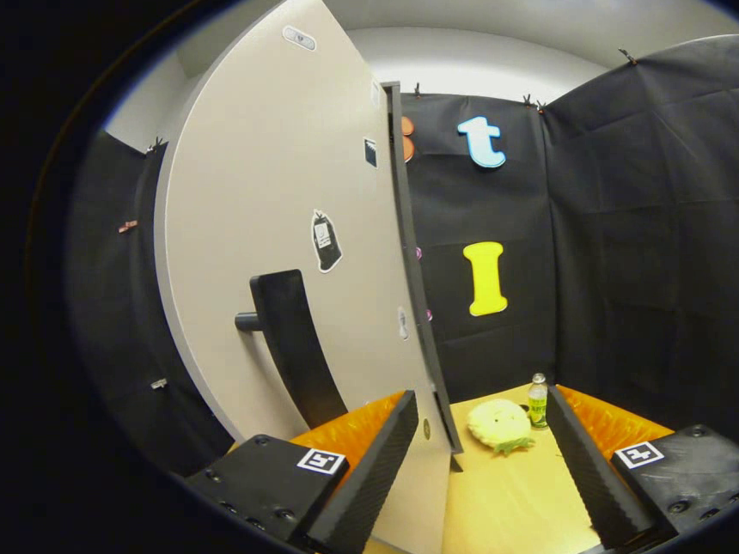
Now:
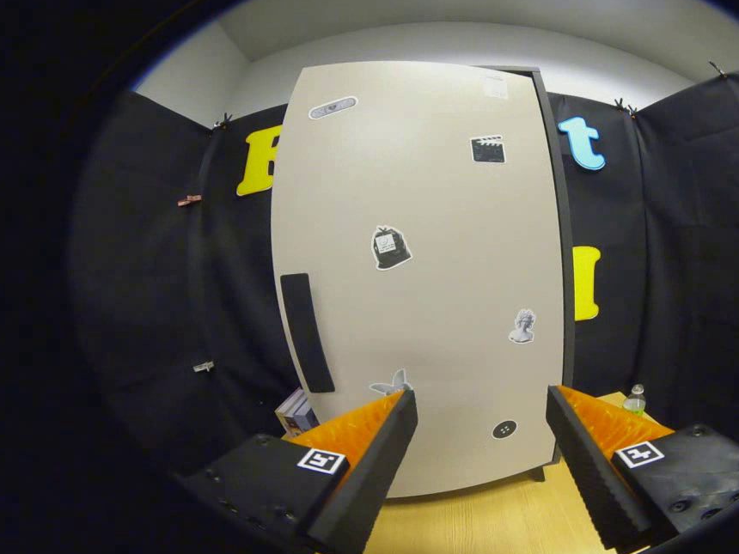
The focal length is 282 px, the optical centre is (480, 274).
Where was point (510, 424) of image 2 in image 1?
hidden
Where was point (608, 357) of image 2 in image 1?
[527, 348]
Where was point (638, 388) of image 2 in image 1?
[538, 377]
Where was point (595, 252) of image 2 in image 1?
[497, 247]
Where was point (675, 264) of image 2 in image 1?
[582, 252]
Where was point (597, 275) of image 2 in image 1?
[501, 269]
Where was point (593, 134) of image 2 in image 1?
[494, 132]
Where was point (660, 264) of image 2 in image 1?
[567, 254]
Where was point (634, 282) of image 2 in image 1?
[542, 273]
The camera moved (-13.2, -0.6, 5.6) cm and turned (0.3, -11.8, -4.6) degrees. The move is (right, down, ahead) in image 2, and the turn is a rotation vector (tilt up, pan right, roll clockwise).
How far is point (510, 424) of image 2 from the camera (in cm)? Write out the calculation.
Same point in image 1: hidden, so can't triangulate
Depth ~ 34.7 cm
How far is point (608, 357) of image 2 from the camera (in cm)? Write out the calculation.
Same point in image 1: (527, 348)
Lens distortion: too large to triangulate
Depth ~ 101.4 cm
